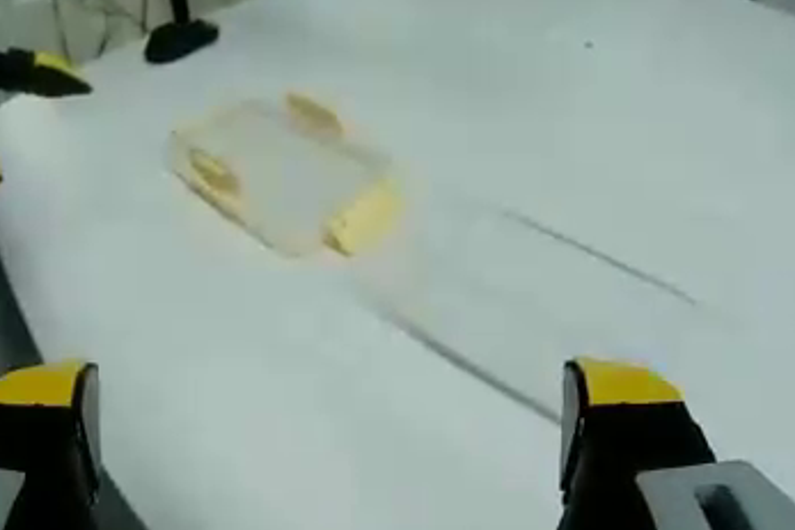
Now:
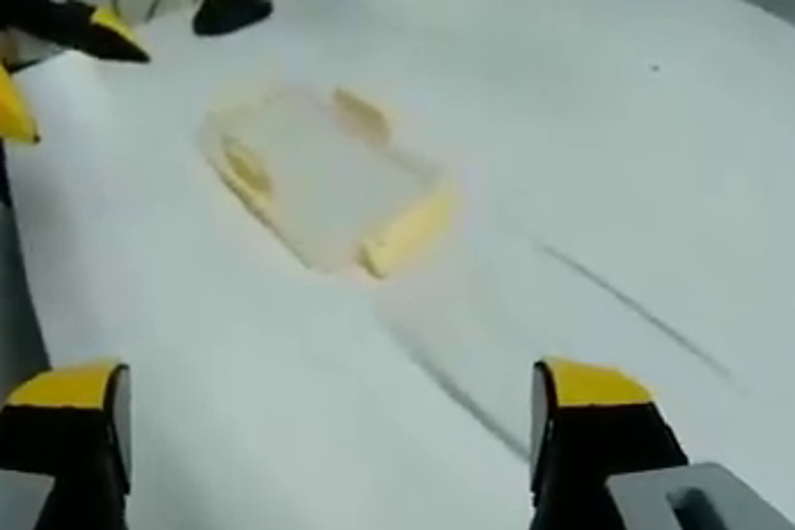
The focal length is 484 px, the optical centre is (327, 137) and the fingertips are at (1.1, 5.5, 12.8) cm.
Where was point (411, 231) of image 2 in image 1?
[370, 212]
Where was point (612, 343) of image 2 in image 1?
[586, 292]
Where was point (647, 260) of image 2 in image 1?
[606, 216]
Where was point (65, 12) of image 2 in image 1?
[10, 62]
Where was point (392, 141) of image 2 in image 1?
[345, 137]
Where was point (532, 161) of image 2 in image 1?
[480, 141]
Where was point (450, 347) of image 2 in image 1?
[426, 311]
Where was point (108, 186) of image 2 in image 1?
[78, 207]
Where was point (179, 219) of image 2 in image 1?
[149, 227]
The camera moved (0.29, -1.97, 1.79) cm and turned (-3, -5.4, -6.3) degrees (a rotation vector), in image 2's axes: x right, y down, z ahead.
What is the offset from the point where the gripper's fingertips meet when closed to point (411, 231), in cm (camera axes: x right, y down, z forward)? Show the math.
In image 1: (370, 212)
Lens distortion: small
With the camera's turn undone = (370, 212) rotated by (3, 5.4, 6.3) degrees = (409, 194)
Shift in y = 194 - 231 = -37 px
Pixels from centre = 194 - 137 = 57 px
Depth = (focal length × move down - pixels from centre × move ahead) / shift = (484 × (-1.97) - 57 × 1.79) / (-37) = (-953.48 - 102.03) / (-37) = -1055.51 / (-37) = 28.5 cm
Right of the camera ≈ 5.1 cm
Down from the camera ≈ 5.7 cm
Offset = (right, down, depth) - fingertips = (5.1, 5.7, 28.5) - (1.1, 5.5, 12.8) = (4.0, 0.2, 15.7) cm
Between the fingers? no
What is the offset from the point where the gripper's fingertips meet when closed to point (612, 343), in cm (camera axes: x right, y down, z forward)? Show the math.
In image 1: (586, 292)
Lens distortion: too large to triangulate
Depth ≈ 20.4 cm
Right of the camera ≈ 14.9 cm
Down from the camera ≈ 10.7 cm
Offset = (right, down, depth) - fingertips = (14.9, 10.7, 20.4) - (1.1, 5.5, 12.8) = (13.8, 5.2, 7.6) cm
Between the fingers? no
